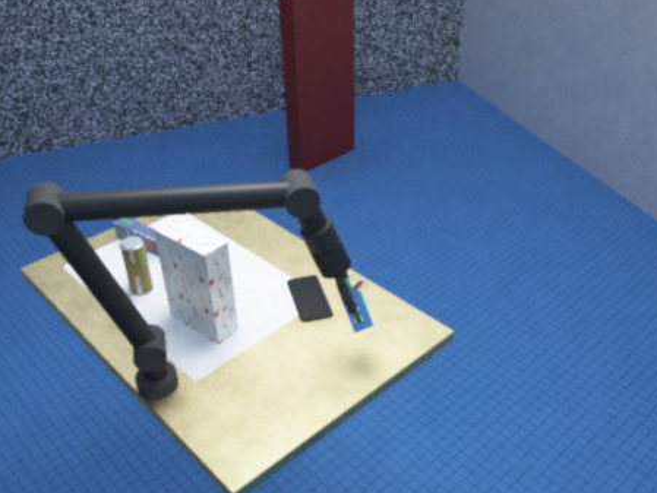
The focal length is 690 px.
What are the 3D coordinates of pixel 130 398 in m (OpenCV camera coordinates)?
(-0.742, 0.571, 2.561)

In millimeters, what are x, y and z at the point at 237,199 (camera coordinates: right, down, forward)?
(-149, -76, 1126)

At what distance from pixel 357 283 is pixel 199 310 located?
0.37m

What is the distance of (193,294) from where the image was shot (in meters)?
1.39

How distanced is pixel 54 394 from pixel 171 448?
561 mm

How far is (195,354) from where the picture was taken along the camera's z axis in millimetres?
1396

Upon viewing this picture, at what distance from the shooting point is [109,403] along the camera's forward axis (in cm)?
254.5

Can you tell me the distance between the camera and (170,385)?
1292 mm

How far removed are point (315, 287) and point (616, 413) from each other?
1.47 metres

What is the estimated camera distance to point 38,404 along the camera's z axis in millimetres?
2545

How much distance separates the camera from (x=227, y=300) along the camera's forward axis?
139.0 cm

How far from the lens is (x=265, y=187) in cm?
114.2

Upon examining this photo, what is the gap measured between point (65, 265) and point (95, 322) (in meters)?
0.25

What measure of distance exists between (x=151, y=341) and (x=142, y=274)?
1.046 feet

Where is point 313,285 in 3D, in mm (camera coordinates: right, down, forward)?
(-34, 90, 1561)

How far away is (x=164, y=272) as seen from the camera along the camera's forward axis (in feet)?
4.68

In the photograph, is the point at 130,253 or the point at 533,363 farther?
the point at 533,363

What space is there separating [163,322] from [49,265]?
0.39 meters

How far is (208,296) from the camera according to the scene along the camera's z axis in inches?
53.23
